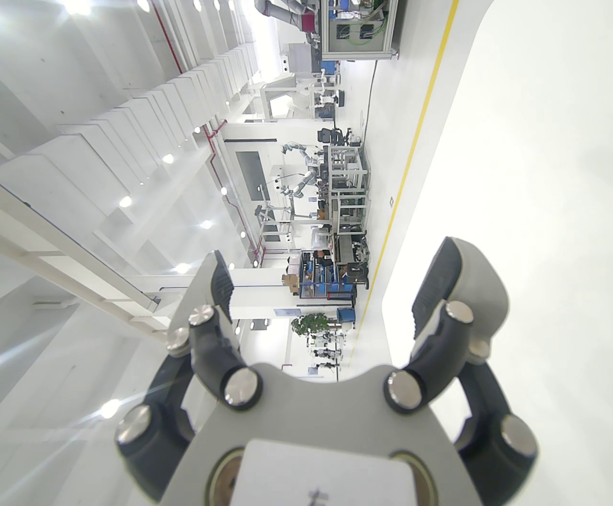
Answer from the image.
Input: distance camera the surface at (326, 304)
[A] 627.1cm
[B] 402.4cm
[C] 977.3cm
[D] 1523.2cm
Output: A
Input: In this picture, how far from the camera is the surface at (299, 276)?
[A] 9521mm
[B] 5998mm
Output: B
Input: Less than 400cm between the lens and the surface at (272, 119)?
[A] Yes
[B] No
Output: B
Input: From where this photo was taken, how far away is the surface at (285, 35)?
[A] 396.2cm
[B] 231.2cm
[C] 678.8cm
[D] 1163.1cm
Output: C
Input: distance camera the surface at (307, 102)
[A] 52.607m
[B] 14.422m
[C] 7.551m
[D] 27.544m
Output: C
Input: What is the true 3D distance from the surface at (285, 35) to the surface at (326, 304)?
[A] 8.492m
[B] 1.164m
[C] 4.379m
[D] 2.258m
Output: A
